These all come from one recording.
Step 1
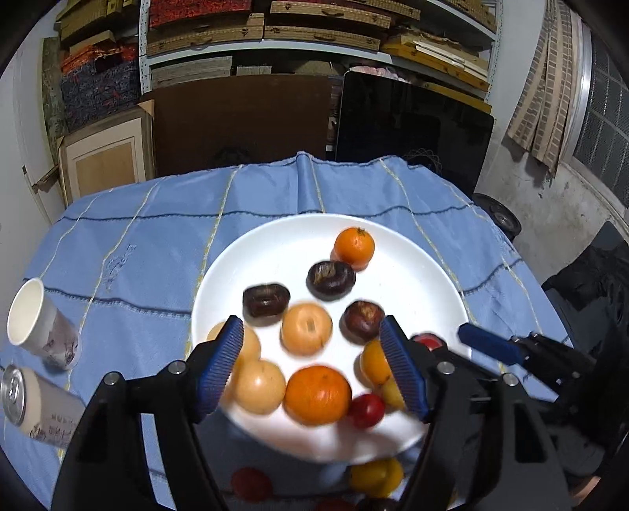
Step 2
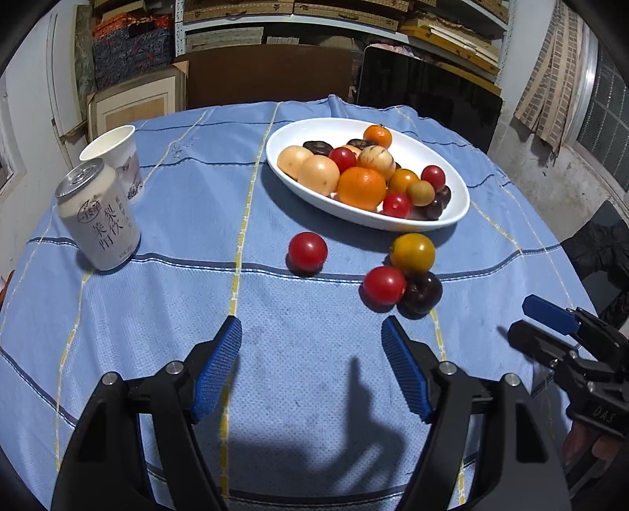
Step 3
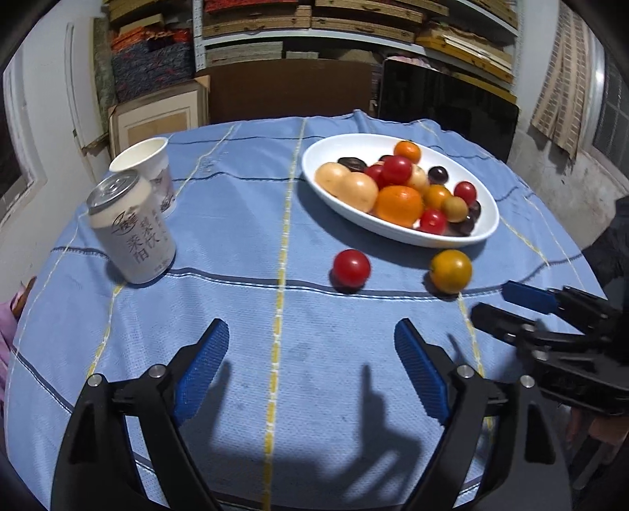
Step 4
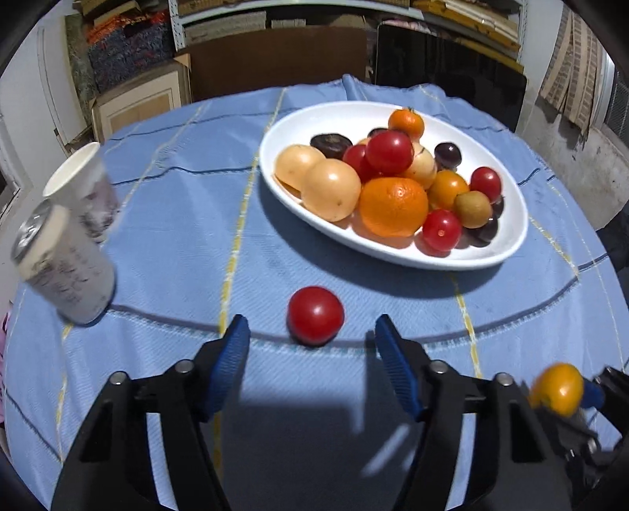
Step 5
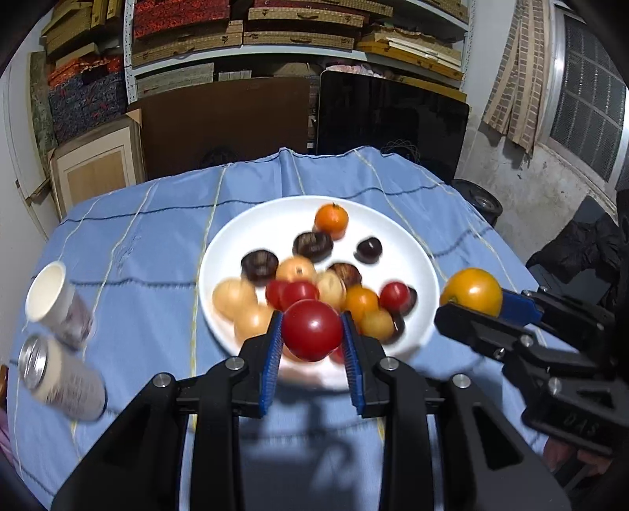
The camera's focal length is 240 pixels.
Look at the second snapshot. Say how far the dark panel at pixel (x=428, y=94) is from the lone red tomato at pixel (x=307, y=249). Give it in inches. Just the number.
51.9
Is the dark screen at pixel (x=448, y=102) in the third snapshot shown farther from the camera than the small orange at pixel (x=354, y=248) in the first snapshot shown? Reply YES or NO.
YES.
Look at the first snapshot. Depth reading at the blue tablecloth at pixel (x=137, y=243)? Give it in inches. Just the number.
10.8
